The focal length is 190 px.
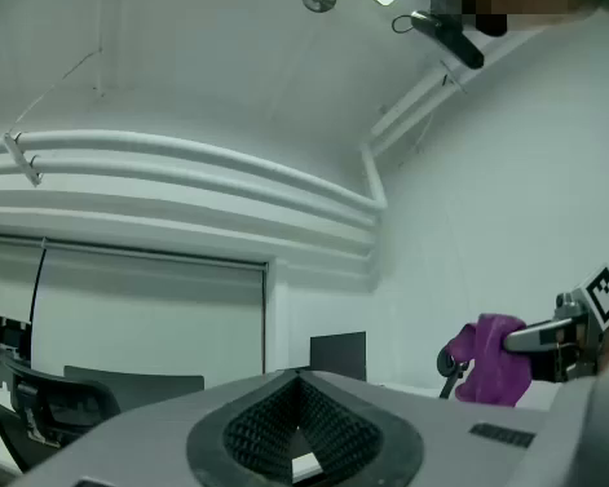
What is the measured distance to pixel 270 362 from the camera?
1162mm

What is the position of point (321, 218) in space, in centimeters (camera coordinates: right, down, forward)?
(14.0, -20.8, 164.3)

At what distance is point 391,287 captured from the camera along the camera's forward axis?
5.501 ft

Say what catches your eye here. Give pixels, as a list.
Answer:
- cloth (490, 359)

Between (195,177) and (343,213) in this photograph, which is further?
(343,213)

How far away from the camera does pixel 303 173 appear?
105.9 centimetres

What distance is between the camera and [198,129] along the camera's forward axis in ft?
4.885

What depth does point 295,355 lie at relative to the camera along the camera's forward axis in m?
1.183

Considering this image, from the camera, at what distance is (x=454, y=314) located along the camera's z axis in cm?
115.7

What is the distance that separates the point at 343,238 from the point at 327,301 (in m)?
0.566

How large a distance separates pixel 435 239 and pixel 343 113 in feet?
5.359

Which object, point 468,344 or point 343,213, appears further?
point 343,213

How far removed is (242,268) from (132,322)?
0.873 m

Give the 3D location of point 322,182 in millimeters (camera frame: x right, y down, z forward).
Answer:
(103, -349, 1111)

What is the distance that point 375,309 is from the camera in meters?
1.710

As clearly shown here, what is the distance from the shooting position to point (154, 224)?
108.2 centimetres

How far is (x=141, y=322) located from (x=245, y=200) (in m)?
1.093

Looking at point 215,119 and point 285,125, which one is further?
point 285,125
